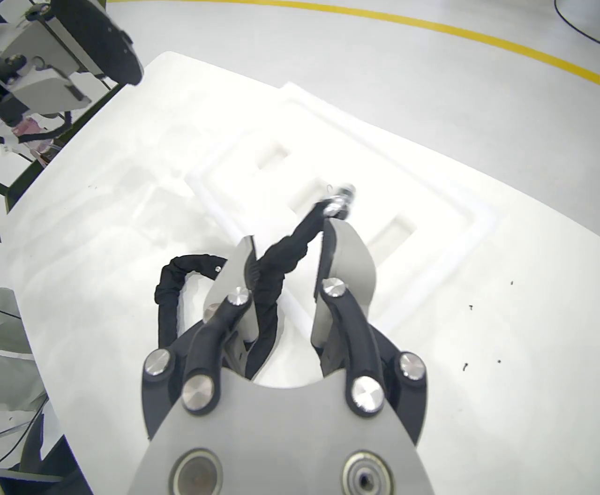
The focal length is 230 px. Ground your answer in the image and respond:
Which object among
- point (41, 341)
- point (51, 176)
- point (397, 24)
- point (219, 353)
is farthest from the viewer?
point (397, 24)

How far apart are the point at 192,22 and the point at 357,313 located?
9.533 feet

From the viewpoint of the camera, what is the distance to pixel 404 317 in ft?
0.733

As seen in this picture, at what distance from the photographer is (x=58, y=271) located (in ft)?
1.222

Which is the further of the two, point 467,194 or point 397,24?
point 397,24

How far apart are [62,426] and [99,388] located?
85 millimetres

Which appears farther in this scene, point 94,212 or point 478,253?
point 94,212

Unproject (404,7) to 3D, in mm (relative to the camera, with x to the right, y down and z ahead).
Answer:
(762, -1526, 1309)

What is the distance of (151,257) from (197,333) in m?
0.308

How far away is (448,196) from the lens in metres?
0.252

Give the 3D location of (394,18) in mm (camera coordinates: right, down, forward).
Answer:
(674, -1402, 1287)

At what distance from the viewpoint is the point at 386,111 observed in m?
1.050

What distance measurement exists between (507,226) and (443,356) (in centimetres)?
15.6

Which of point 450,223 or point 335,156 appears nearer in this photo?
point 450,223

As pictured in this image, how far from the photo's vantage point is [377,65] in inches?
46.16

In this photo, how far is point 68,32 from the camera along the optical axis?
10.6 cm

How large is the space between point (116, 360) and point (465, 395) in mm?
404

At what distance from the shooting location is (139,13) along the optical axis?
2.394 meters

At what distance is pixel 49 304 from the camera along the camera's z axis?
35.3 centimetres

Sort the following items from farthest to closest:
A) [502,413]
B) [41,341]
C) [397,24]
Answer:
[397,24] → [41,341] → [502,413]

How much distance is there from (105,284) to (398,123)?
3.965ft

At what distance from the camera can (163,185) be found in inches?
14.63

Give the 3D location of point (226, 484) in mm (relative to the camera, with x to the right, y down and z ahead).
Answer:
(-14, 54, 46)
